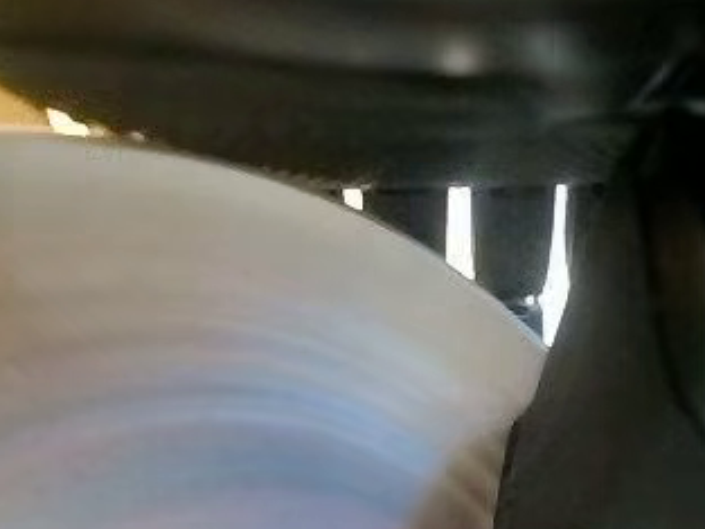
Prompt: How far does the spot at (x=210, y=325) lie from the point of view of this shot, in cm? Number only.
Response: 9.0

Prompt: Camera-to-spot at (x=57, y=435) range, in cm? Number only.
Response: 9.7

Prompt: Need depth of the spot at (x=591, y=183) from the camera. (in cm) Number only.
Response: 6.2

